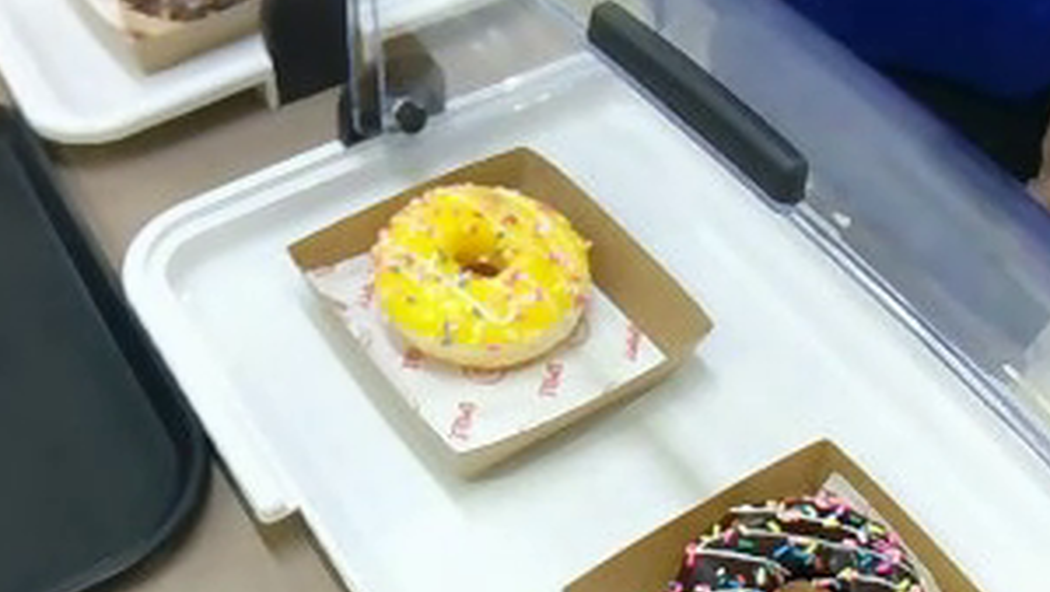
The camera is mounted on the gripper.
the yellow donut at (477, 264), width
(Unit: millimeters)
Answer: Approximately 91 mm.
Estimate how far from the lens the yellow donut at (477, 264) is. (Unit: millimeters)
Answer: Maybe 546 mm.
